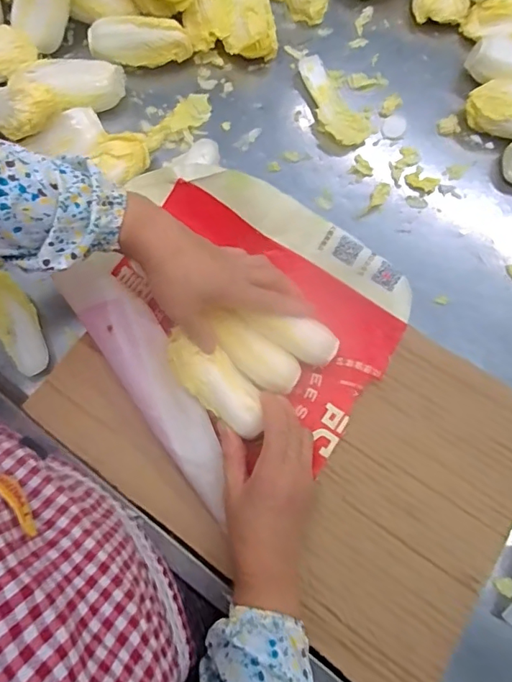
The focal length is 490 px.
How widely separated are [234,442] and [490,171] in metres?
0.396

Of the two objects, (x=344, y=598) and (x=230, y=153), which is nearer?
(x=344, y=598)

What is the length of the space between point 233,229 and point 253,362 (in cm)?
13.5

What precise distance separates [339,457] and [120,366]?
0.216 metres

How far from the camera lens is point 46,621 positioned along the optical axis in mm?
218

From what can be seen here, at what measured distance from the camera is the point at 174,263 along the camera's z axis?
0.362 meters

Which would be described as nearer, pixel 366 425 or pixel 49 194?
pixel 49 194

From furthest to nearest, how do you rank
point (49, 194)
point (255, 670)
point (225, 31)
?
point (225, 31)
point (255, 670)
point (49, 194)

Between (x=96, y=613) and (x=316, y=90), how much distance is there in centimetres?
51.1

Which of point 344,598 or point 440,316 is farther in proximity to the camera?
point 440,316

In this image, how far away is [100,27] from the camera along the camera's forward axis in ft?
1.599

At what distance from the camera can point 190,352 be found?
43.1 centimetres

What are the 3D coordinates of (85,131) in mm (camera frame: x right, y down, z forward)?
(-172, -212, 472)

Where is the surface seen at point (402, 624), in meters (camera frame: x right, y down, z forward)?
(0.120, 0.232, 0.445)

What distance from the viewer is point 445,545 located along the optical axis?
1.510ft

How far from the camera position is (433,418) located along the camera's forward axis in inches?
18.53

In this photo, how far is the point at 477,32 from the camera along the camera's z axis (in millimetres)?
542

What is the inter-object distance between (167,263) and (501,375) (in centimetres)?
33.9

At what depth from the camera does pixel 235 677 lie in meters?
0.365

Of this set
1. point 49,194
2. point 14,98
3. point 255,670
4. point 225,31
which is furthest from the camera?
point 225,31

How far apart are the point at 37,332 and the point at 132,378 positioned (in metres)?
0.111

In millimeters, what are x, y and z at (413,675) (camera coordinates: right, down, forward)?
(124, 264, 434)

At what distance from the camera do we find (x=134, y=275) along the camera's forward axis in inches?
18.85
